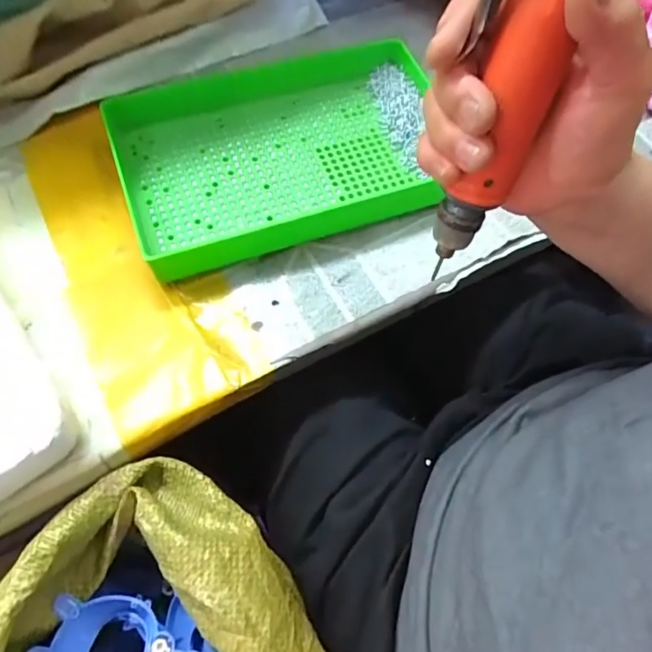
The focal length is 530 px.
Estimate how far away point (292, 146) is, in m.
0.382
